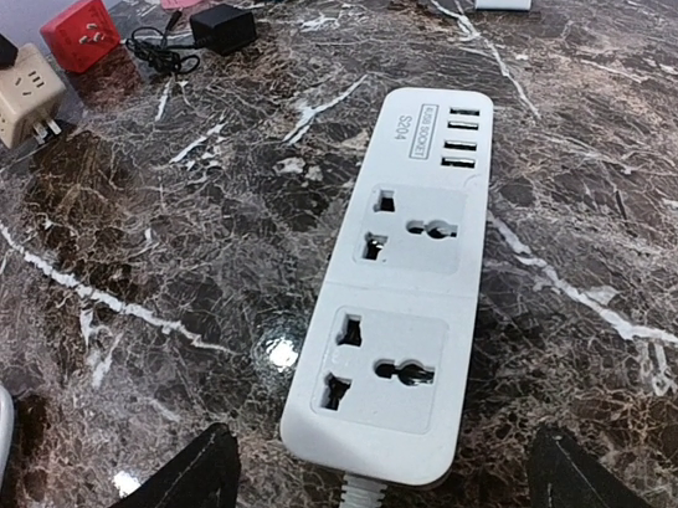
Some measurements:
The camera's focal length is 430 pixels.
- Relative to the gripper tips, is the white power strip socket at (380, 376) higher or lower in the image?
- In the image, the white power strip socket at (380, 376) appears higher than the gripper tips.
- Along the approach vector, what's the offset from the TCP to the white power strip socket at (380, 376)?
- Looks like 2.4 cm.
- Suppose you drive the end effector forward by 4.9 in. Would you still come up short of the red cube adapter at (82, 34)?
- yes
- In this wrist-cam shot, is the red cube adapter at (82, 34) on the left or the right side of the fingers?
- Hmm, left.
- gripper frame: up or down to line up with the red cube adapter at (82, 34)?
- Shift up.
